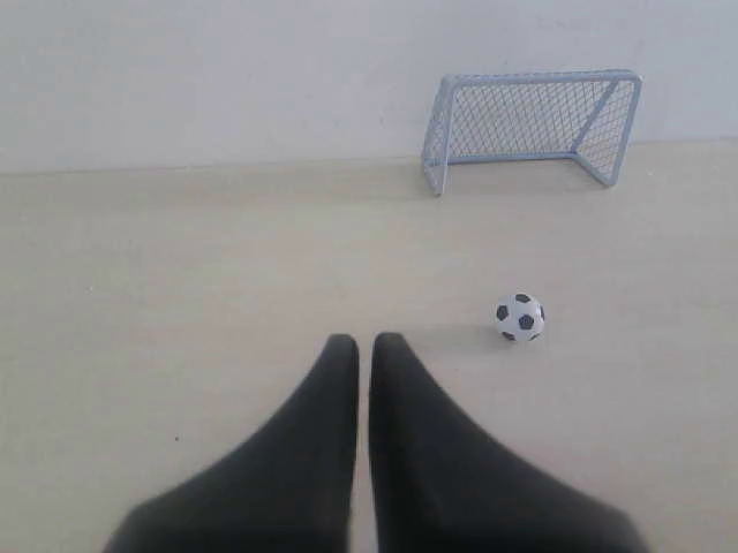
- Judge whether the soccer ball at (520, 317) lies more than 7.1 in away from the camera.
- yep
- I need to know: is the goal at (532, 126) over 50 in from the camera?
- nope
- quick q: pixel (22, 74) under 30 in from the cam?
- yep
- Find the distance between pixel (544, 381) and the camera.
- 14.8 in
